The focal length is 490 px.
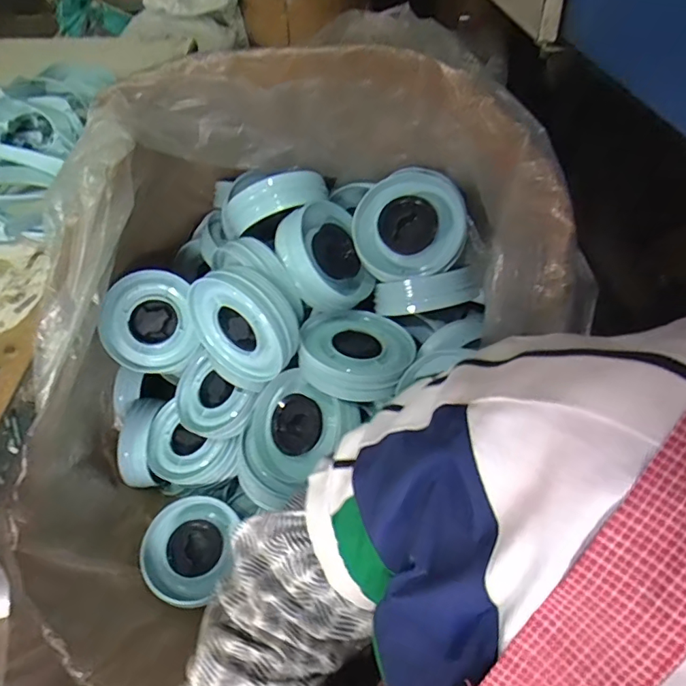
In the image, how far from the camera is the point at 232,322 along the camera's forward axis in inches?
21.61

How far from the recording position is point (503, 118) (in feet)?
1.54

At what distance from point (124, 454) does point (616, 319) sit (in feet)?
3.56

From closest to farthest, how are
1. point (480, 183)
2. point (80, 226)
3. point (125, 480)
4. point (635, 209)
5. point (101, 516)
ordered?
point (80, 226), point (480, 183), point (101, 516), point (125, 480), point (635, 209)

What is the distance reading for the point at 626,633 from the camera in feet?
0.51

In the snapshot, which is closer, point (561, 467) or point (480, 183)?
point (561, 467)

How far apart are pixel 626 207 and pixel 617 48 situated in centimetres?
59.8

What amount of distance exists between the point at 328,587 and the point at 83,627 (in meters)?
0.39

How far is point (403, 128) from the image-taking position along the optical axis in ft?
1.88

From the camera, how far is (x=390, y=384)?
1.763 ft

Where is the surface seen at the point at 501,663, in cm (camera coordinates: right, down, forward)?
(5.8, 11.7, 17.8)

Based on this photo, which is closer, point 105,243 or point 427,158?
point 105,243

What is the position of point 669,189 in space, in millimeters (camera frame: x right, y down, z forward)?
(746, -351, 1114)

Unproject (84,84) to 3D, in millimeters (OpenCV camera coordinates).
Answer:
(-483, -482, 909)

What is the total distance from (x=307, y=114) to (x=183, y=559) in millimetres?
591

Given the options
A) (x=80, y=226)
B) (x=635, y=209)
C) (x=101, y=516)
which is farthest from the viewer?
(x=635, y=209)

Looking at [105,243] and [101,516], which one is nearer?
[105,243]

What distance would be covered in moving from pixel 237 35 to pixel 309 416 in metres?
2.54

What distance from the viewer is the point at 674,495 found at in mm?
150

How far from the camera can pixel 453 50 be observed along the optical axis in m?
1.44

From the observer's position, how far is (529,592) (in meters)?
0.17

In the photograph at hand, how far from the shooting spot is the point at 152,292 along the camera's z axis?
2.152ft

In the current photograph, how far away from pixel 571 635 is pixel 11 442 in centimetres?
48.9
